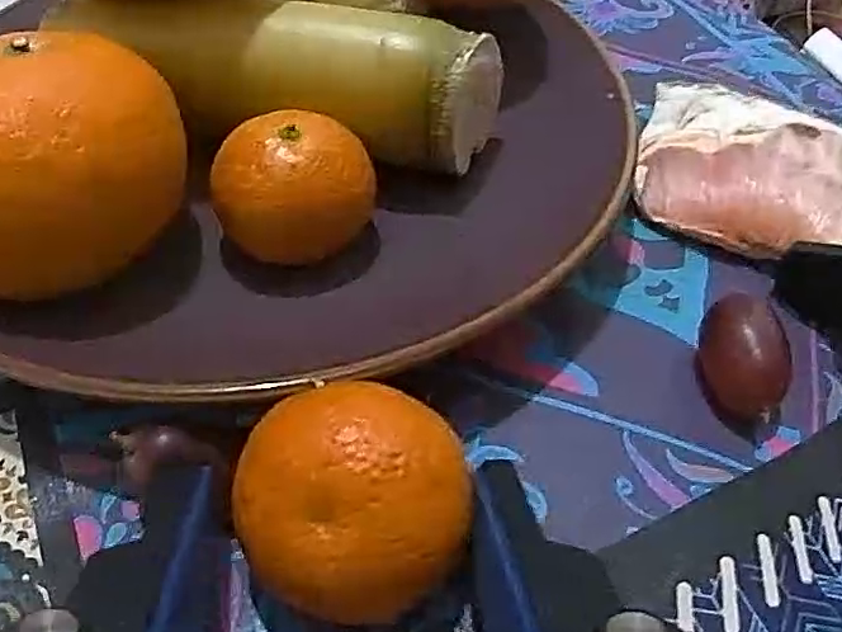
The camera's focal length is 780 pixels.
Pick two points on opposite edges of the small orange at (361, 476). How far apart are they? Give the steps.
True size ≈ 3.5 cm
Edges: (306, 615), (396, 390)
Apparent size = √((396 - 306)² + (615 - 390)²) = 242 px
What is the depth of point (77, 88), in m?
0.14
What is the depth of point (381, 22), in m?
0.17
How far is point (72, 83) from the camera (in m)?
0.14
